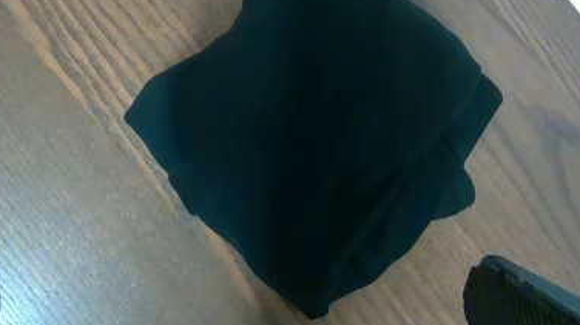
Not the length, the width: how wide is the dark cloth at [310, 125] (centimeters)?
18.7 cm
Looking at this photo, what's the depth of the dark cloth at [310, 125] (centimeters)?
27.9 cm
